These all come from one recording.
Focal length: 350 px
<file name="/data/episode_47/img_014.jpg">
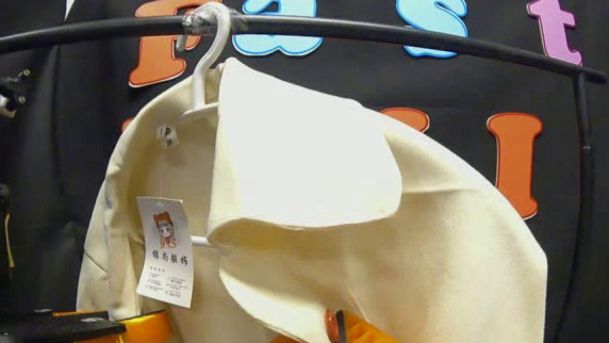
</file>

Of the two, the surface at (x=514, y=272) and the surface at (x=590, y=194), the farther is the surface at (x=590, y=194).
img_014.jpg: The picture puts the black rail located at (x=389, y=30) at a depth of 0.26 m.
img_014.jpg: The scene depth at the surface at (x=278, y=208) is 0.13 m.
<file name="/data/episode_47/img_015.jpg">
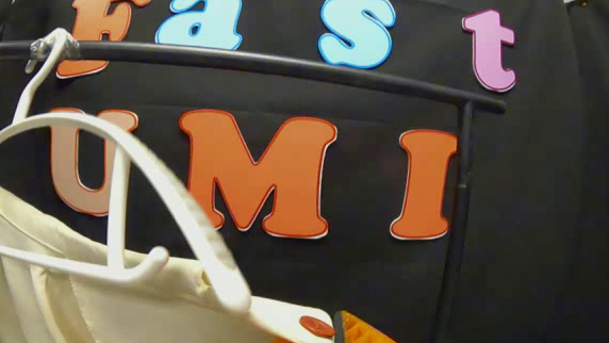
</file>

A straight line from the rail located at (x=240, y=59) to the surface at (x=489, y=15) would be 0.87 m long.
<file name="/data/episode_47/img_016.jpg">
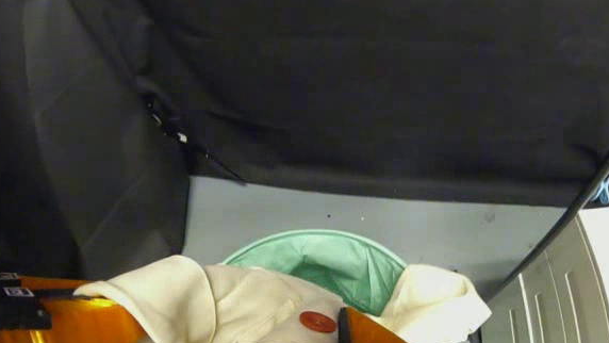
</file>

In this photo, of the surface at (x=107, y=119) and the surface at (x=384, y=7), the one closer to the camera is the surface at (x=384, y=7).
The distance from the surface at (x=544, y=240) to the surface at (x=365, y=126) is 0.67 m.
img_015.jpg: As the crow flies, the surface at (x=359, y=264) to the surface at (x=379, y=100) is 0.47 m.
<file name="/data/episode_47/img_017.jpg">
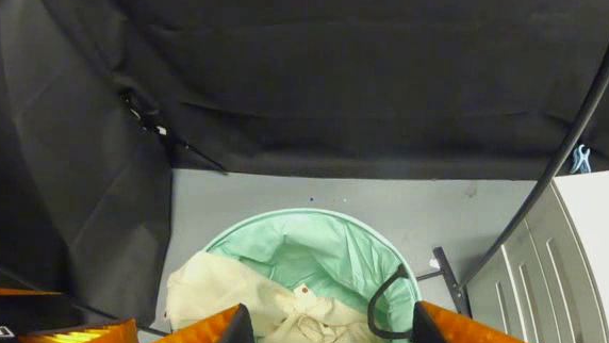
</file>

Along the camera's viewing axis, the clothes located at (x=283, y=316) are 0.74 m out.
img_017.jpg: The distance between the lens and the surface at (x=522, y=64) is 0.78 m.
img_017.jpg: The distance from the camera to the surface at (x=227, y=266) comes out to 0.60 m.
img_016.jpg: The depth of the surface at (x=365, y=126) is 1.05 m.
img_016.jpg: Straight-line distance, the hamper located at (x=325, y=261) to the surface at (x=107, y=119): 0.82 m.
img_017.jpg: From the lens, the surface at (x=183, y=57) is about 0.92 m away.
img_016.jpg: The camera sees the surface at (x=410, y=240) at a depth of 1.25 m.
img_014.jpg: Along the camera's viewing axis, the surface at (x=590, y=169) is 0.29 m out.
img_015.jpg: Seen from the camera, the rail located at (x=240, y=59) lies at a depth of 0.26 m.
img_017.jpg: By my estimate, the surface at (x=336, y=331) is 0.78 m from the camera.
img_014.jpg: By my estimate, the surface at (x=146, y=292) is 0.25 m from the camera.
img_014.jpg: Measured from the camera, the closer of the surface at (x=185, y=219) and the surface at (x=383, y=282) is the surface at (x=383, y=282).
